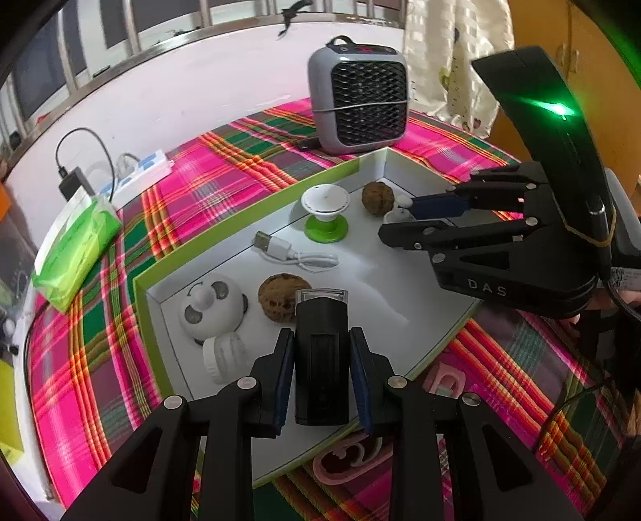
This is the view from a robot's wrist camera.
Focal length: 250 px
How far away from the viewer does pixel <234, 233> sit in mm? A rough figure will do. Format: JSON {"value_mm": 169}
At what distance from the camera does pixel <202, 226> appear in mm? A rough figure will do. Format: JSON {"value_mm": 207}
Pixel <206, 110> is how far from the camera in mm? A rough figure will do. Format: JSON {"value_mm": 366}
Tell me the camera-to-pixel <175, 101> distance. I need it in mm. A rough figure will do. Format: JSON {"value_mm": 316}
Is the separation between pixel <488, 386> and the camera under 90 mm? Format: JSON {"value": false}
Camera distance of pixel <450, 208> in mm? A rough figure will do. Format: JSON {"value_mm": 153}
